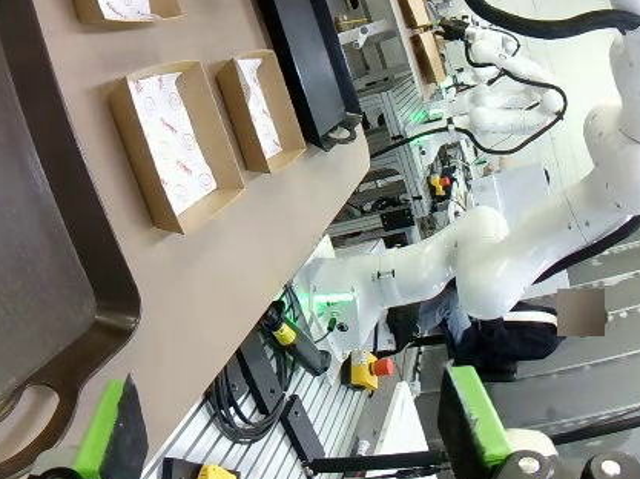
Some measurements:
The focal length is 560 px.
How far does the surface at x=338, y=226 lie from the point of view of this shot? In cm, please.
Answer:
272.6
depth of the surface at x=177, y=330
In cm, please.
Answer:
47.1
depth check: the surface at x=8, y=43 beyond the surface at x=313, y=134? Write 1 for yes and 0 for no.
Answer:
0
What's the depth to the surface at x=194, y=292? In cm, please.
Answer:
50.4
